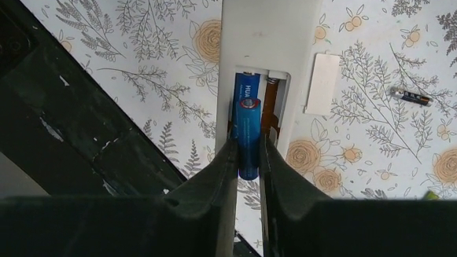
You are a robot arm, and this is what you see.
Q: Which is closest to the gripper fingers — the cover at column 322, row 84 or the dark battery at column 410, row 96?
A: the cover
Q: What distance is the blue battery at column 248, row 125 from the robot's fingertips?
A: ~19 millimeters
